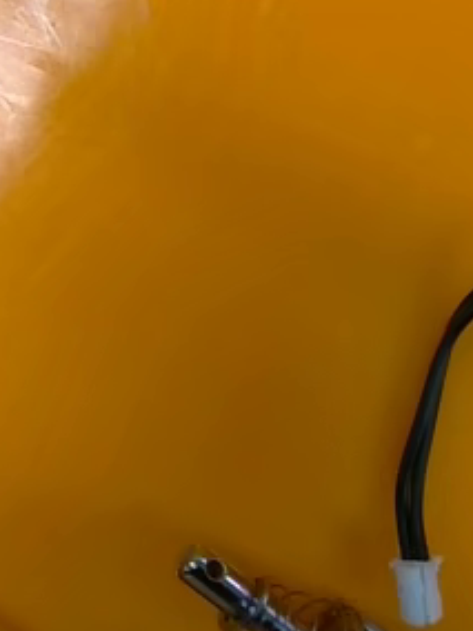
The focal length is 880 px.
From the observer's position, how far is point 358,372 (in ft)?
0.39

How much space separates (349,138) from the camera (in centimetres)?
11.3

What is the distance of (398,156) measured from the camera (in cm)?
11.5

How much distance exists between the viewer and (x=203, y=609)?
12.2 cm

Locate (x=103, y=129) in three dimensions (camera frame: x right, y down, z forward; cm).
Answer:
(-1.7, -2.3, 10.8)

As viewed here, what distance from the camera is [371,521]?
0.12m

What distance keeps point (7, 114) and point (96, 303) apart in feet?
0.09

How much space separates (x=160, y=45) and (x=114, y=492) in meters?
0.06

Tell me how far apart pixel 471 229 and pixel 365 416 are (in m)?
0.03

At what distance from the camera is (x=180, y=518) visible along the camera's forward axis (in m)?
0.12

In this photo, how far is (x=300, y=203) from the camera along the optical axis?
114 millimetres

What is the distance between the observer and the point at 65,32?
10.5 cm

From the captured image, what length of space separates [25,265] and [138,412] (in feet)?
0.08

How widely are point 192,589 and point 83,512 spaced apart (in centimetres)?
1.9

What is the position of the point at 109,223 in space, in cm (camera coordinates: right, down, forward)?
(-1.6, -1.2, 11.0)

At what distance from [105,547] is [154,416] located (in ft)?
0.07

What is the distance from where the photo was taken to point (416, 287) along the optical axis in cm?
11.8

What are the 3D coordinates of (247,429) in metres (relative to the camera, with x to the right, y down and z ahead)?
(0.001, 0.015, 0.118)
